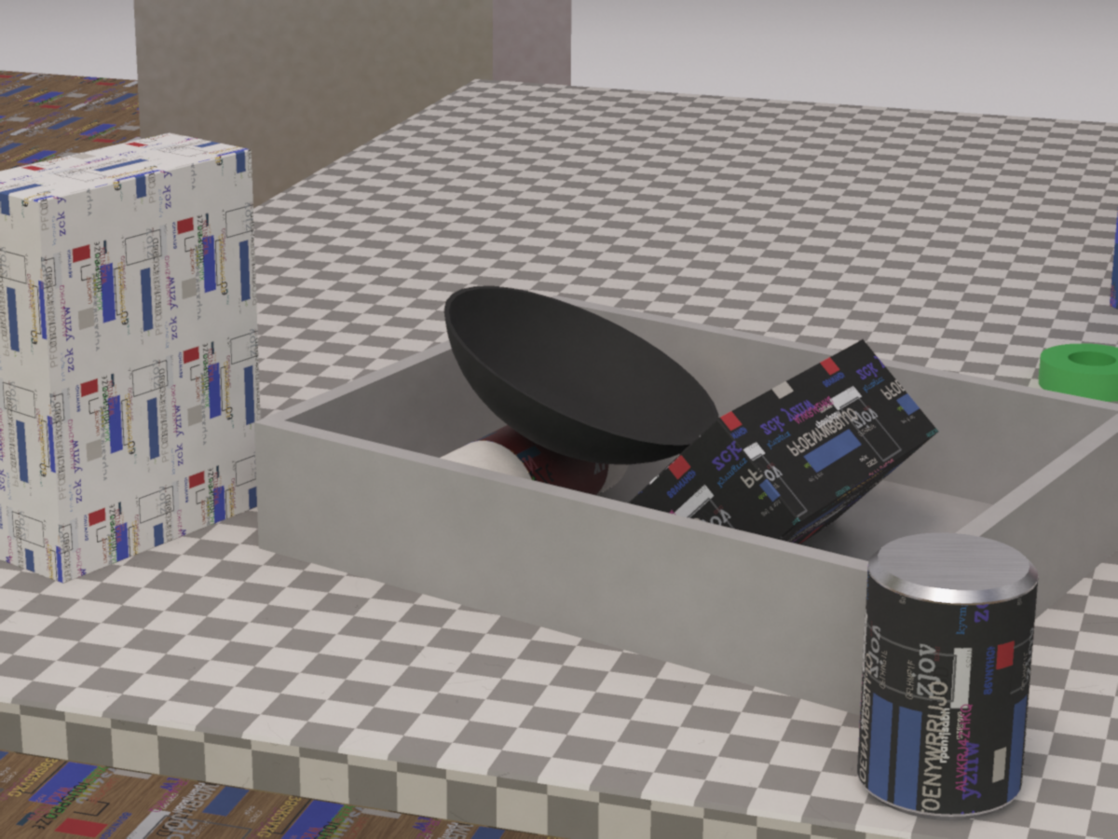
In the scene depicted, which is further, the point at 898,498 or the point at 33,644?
the point at 898,498

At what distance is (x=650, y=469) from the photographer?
4.870 feet

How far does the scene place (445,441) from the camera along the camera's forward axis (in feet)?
4.876

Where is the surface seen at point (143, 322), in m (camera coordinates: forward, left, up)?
(1.325, 0.225, 0.053)

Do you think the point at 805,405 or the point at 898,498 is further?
the point at 898,498

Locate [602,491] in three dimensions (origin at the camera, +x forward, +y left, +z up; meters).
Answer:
(1.424, -0.025, -0.042)

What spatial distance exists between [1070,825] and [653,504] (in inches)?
11.63

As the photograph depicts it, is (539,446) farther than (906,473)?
No

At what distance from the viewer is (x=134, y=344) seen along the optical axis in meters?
1.323

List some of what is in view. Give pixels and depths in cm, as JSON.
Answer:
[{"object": "bowl", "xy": [574, 378], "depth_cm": 142.1}, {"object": "can", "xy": [946, 675], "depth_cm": 105.1}]

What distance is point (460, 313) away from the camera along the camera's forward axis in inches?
54.15

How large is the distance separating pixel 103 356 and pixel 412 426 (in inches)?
8.55

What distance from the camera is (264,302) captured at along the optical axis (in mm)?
1823

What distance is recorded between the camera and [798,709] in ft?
3.875

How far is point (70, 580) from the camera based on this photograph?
1323mm

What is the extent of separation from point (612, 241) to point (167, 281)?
28.03 inches

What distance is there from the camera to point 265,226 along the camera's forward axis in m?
2.032

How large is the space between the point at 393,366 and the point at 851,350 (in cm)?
27.4
